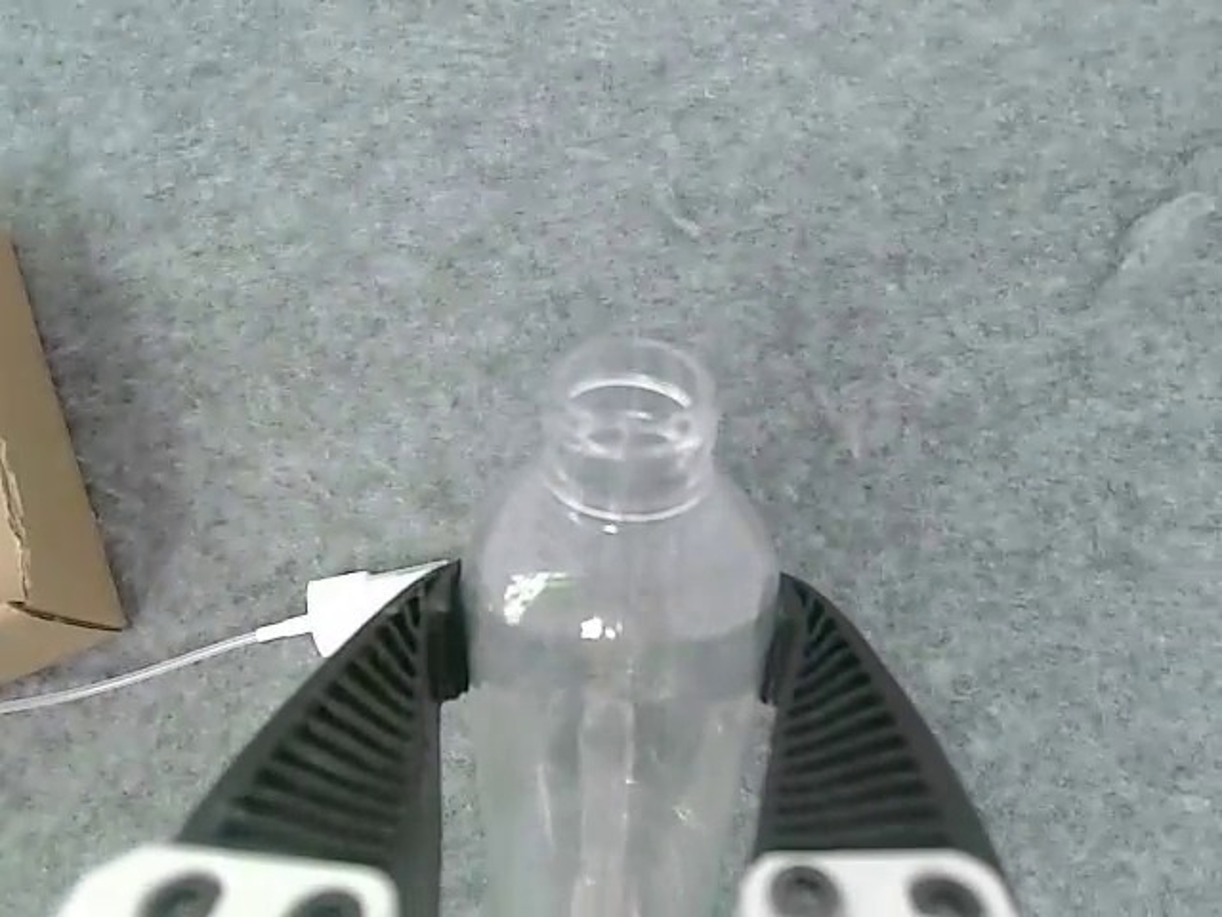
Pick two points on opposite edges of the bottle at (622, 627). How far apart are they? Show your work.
Real size ≈ 4.4 cm
Edge pixels: (470, 627), (770, 627)
Apparent size = 770 - 470 = 300 px
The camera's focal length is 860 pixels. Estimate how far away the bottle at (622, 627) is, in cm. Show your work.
Depth = focal length · real size / apparent size = 860 · 4.4 / 300 = 12.6 cm
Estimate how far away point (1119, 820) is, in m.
0.26
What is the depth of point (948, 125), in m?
0.33
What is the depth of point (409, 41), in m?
0.34
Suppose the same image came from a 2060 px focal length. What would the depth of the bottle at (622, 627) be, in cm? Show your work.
Depth = focal length · real size / apparent size = 2060 · 4.4 / 300 = 30.2 cm
